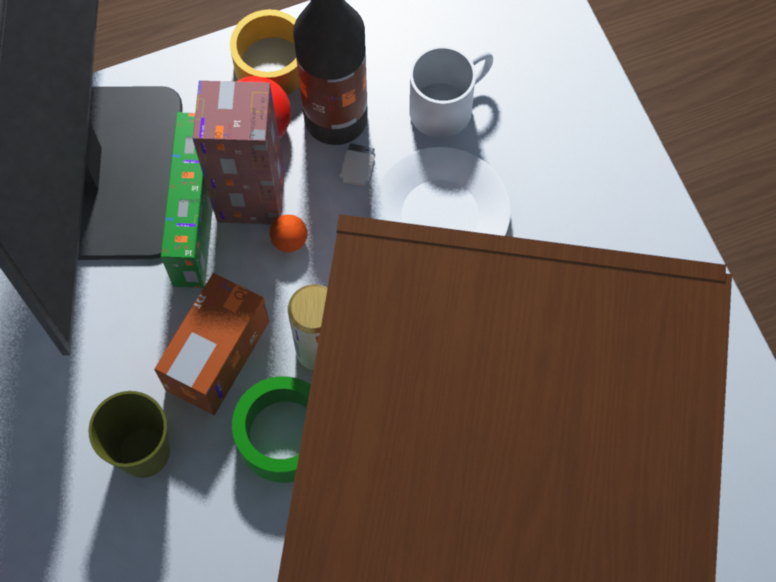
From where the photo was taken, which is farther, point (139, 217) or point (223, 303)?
point (139, 217)

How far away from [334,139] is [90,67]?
28.8cm

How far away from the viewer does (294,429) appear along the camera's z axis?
1.446 metres

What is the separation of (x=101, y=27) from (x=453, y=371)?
6.732 ft

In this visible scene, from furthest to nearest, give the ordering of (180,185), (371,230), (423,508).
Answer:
(180,185) > (371,230) > (423,508)

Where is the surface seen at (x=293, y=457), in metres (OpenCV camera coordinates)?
(-0.097, 0.172, 1.386)

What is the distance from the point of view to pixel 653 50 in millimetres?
2556

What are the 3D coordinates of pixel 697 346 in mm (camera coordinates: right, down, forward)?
(160, 29, 692)

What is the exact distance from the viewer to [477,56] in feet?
5.018

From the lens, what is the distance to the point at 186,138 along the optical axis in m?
1.476

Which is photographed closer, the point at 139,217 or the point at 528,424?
the point at 528,424

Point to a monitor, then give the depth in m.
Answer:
[69,148], 1.355 m

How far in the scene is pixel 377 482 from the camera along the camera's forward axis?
2.185 ft

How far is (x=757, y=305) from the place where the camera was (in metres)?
2.368

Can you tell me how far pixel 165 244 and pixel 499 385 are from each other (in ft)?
2.649

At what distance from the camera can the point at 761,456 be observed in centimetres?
143.5

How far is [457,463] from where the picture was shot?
67.0cm

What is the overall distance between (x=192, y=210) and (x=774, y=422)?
668 millimetres
